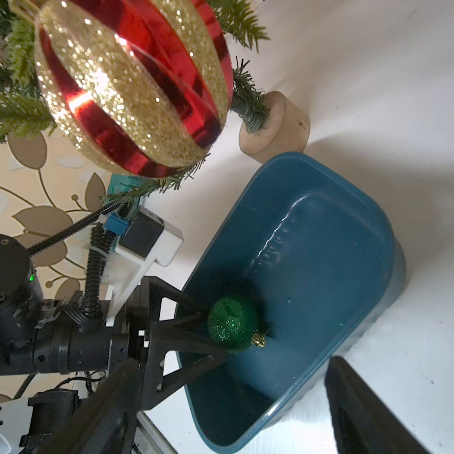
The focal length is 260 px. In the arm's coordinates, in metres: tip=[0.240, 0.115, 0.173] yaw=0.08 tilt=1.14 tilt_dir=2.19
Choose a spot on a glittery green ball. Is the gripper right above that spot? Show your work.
Glittery green ball: at (234, 318)
Where the gripper would land: (395, 367)
Gap right in the image ~ -0.139 m
Gap up in the image ~ 0.040 m
Image right, in the arm's axes = (cos(yaw), sin(yaw)) = (cos(0.08), sin(0.08)) = (0.997, 0.080)
Image up, in the arm's axes = (-sin(yaw), cos(yaw)) = (-0.080, 0.997)
Move = gap right * image right + gap up * image up = -0.139 * (0.997, 0.080) + 0.040 * (-0.080, 0.997) = (-0.142, 0.029) m
Goal = tip + move = (0.240, 0.115) + (-0.142, 0.029) = (0.098, 0.144) m
Length of the move = sqrt((-0.142)**2 + 0.029**2) = 0.145 m
Lined up (within 0.02 m)? 0.145 >= 0.02, so no
